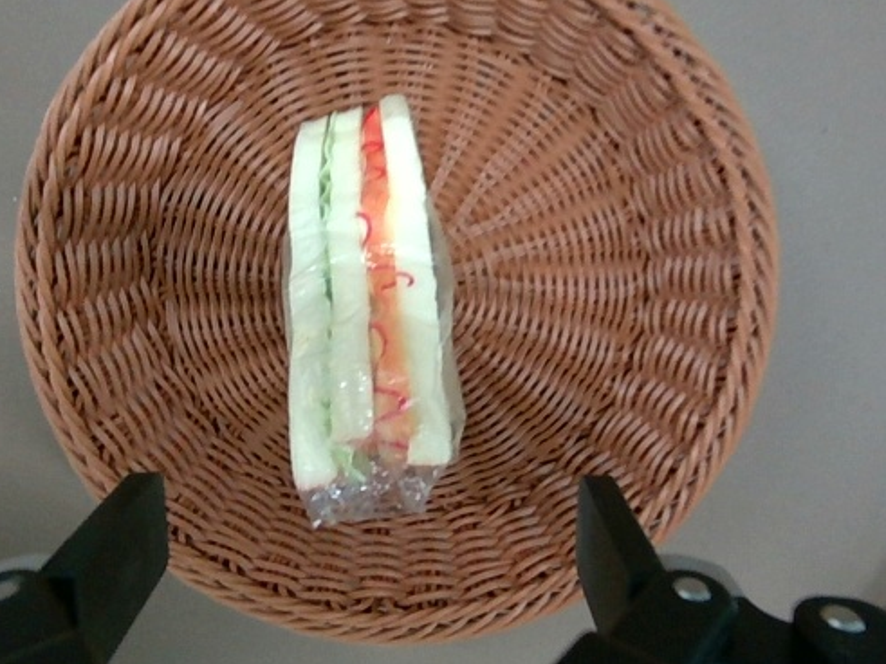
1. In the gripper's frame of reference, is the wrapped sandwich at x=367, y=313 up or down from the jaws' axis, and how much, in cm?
Shift 2.8 cm up.
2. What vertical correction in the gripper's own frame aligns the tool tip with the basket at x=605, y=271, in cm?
Move 2.3 cm up.
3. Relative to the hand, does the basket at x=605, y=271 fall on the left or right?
That's right.
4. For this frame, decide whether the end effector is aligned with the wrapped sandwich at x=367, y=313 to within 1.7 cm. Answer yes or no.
No.
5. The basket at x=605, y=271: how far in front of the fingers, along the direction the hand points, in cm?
About 15.1 cm, forward only.
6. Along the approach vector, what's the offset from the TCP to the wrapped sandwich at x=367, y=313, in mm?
Roughly 55 mm ahead of the tips.
